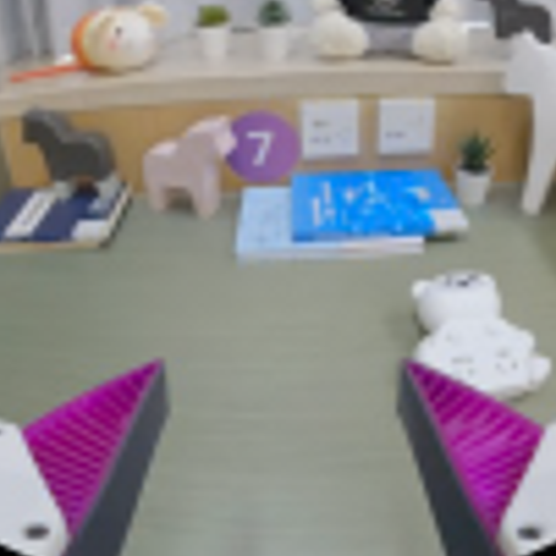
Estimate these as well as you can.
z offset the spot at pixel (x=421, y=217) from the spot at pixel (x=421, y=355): 19.7 centimeters.
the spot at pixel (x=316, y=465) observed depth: 39.0 centimeters.
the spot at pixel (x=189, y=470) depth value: 39.0 centimeters.
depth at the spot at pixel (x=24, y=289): 59.1 centimeters.
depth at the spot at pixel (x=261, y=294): 57.1 centimeters.
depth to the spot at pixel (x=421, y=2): 63.3 centimeters.
